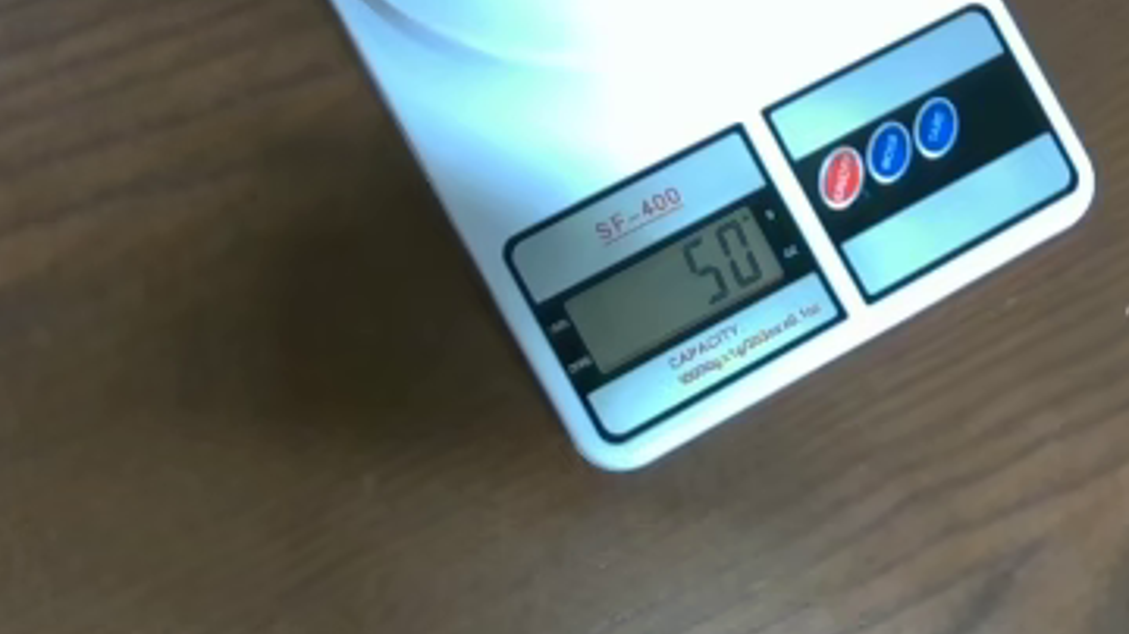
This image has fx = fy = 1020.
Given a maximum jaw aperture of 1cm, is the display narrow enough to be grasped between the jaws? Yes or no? no
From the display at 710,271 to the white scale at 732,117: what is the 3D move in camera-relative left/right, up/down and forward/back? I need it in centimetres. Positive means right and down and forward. [0.6, -3.9, 0.4]
